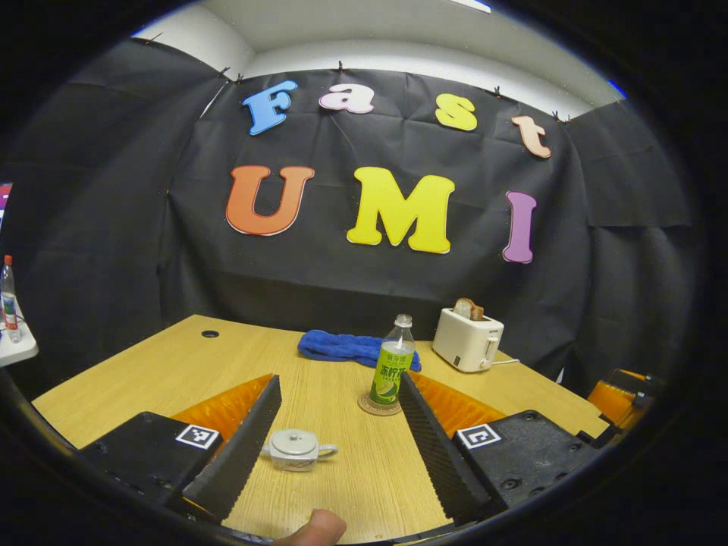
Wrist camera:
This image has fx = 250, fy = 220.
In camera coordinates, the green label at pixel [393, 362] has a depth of 372 millimetres.
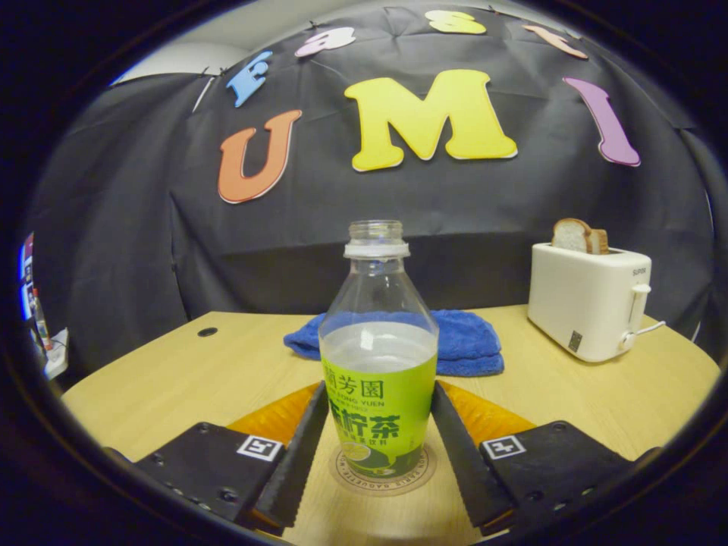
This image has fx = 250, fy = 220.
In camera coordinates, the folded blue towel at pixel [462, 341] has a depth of 295 millimetres.
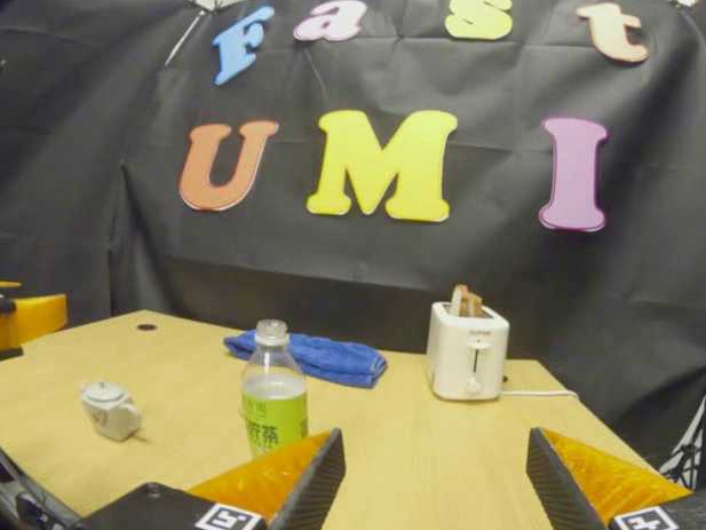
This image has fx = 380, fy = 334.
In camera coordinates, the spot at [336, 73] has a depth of 927 millimetres.
